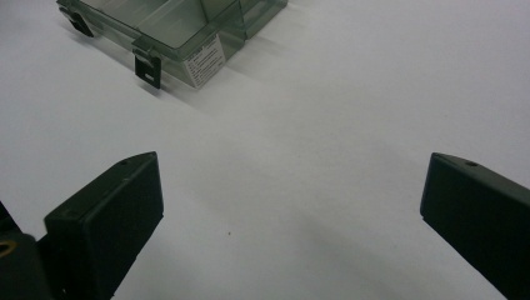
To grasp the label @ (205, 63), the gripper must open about 3.3 cm.
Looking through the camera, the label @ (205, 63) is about 20.4 cm away.
